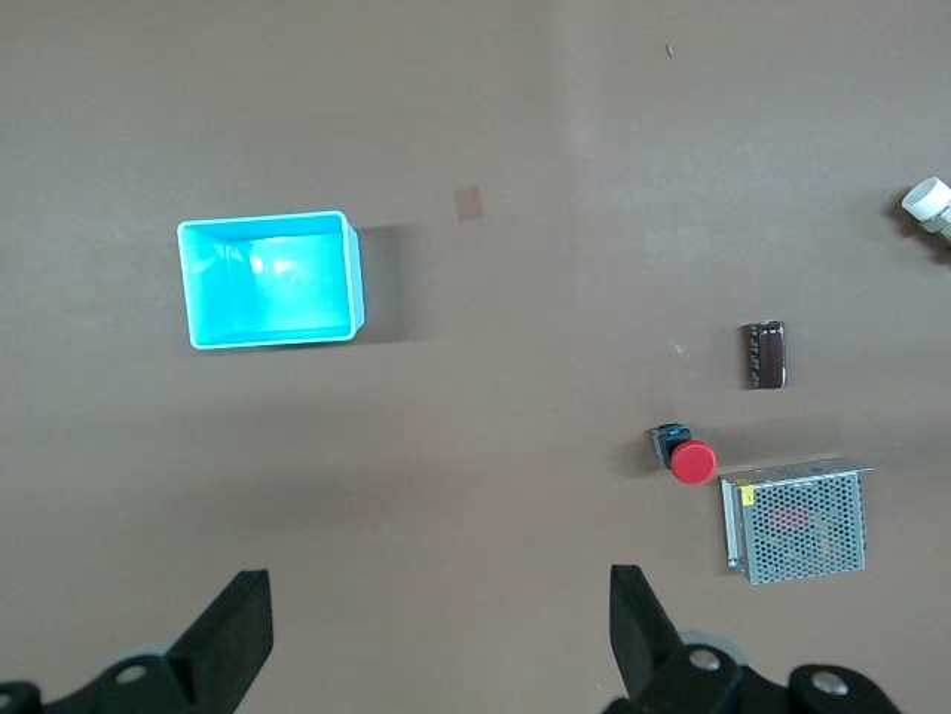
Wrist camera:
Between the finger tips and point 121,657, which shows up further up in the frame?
The finger tips are further up in the frame.
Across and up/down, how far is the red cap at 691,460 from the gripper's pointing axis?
Move the gripper 7.5 inches to the right and 1.9 inches down.
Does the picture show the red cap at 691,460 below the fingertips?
No.
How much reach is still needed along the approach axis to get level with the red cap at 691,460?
Estimated 12.8 inches.
